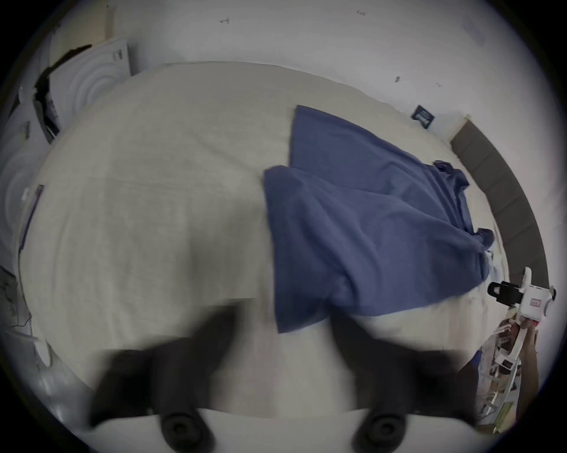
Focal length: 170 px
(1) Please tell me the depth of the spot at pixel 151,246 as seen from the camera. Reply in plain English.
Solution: It's roughly 117 mm from the lens.
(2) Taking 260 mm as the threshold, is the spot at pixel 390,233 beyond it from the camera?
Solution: no
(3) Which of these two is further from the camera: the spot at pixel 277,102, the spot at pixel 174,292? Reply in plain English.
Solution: Probably the spot at pixel 277,102.
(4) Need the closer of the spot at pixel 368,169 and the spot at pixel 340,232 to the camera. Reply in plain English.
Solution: The spot at pixel 340,232 is closest.
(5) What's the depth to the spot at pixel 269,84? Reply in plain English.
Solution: Looks like 285 mm.
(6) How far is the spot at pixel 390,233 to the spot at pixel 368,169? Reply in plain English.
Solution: About 104 mm, straight-line.
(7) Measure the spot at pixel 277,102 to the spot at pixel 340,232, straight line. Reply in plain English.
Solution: Around 255 mm.
